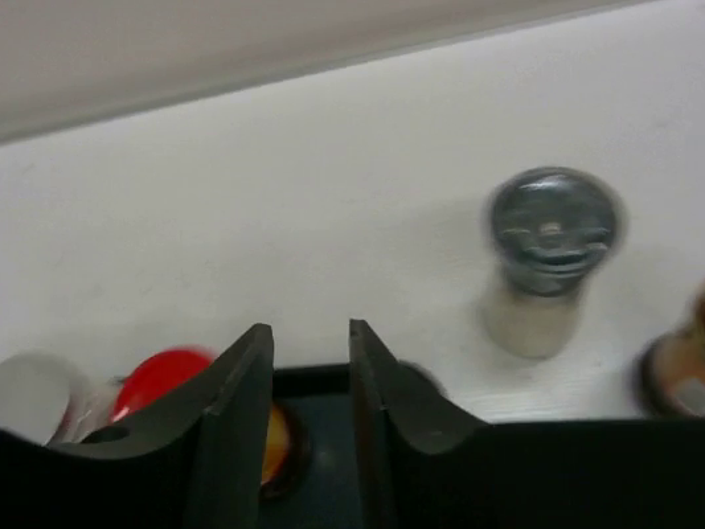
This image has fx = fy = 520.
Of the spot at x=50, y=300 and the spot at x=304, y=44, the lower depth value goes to the spot at x=50, y=300.
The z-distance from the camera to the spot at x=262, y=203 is 0.46m.
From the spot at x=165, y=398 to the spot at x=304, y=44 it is 0.50m.
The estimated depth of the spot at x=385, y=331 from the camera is 0.38m.
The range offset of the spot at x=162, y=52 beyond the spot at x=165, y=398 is 0.43m.
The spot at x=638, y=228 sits 0.39m from the camera.
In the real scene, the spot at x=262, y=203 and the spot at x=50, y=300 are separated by 0.21m, point to point.
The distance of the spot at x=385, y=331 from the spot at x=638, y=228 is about 0.20m.
